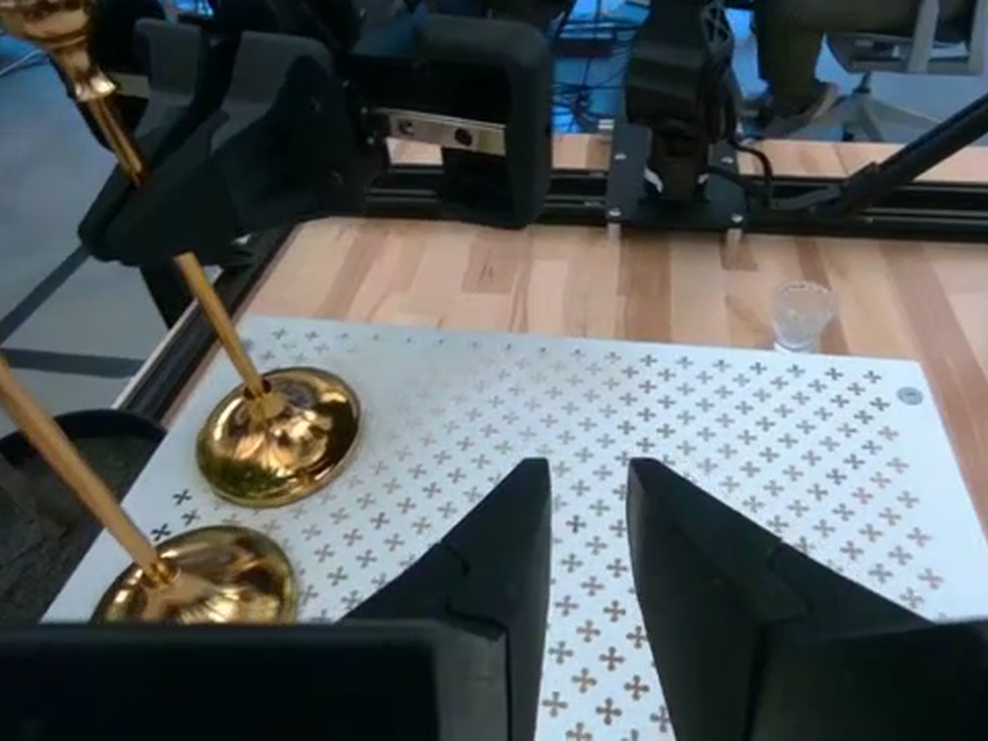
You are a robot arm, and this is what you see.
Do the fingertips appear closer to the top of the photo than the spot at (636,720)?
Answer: Yes.
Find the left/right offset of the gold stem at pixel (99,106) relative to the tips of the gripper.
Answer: Approximately 4.8 in to the left.
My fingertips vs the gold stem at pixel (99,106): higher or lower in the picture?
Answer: The fingertips are lower in the picture.
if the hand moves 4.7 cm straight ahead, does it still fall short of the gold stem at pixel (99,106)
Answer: Yes.
